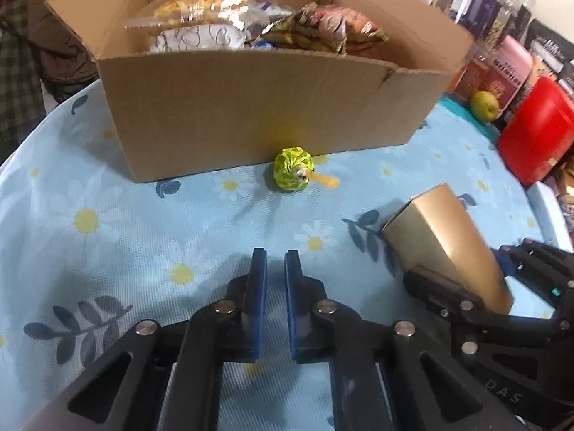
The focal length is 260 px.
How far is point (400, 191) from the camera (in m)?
0.178
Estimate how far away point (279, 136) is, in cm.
14.5
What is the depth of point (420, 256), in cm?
12.7
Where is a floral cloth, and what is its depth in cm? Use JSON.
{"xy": [69, 251], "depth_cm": 10.5}
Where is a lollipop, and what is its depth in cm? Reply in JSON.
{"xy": [293, 165], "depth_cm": 14.5}
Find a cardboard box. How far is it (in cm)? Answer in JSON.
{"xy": [187, 112], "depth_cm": 10.9}
